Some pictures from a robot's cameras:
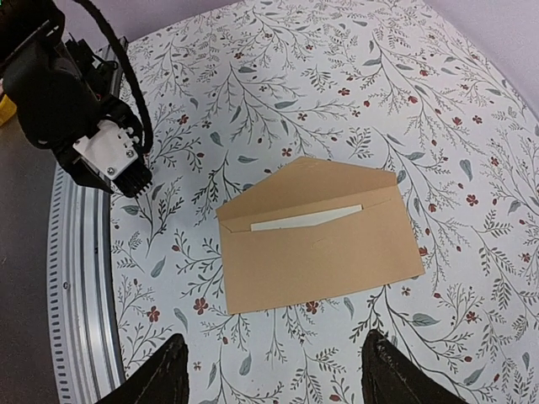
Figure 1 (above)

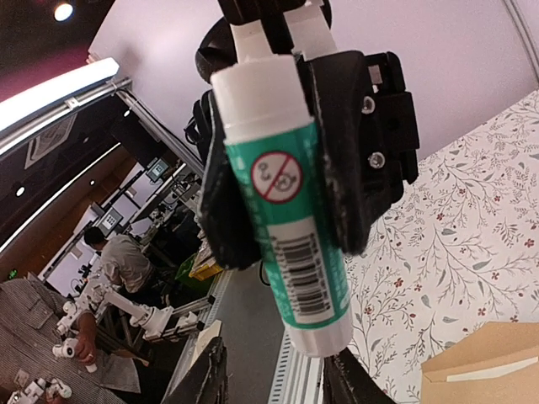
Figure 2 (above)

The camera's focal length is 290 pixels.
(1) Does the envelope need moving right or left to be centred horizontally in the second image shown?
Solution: Left
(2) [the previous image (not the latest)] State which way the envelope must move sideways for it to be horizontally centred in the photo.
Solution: Left
